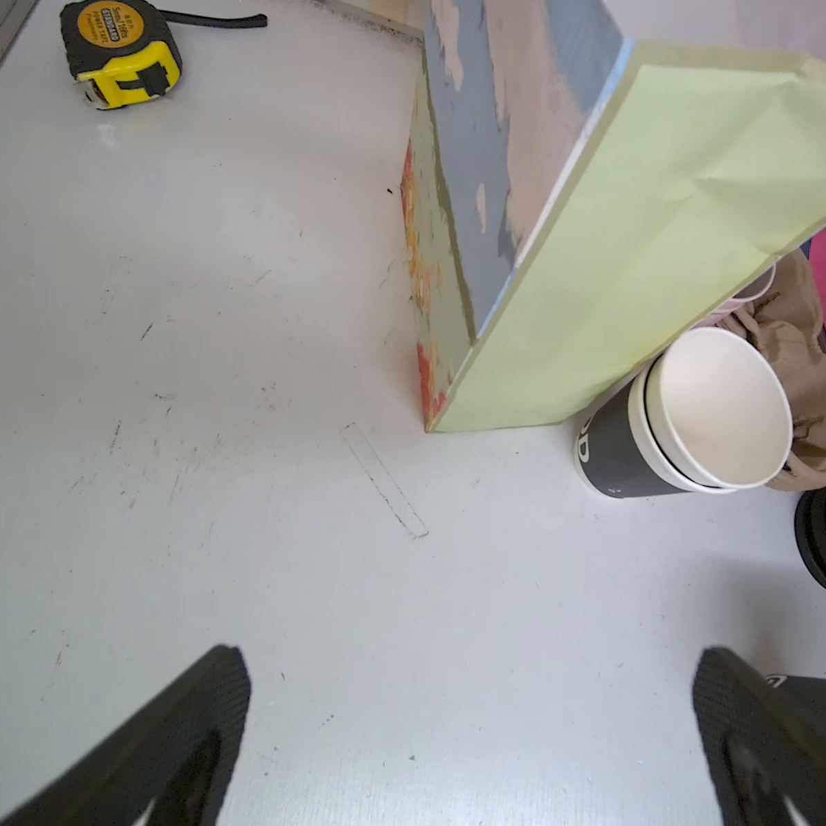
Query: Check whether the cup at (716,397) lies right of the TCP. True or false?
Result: true
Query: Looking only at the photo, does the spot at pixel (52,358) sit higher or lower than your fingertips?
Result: The spot at pixel (52,358) is higher in the photo.
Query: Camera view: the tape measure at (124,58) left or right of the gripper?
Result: That's left.
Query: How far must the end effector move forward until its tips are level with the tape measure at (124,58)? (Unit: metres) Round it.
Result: 0.33 m.
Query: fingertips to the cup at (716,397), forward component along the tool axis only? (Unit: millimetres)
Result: Still 179 mm.
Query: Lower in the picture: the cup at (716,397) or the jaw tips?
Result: In the picture, the jaw tips appear lower than the cup at (716,397).
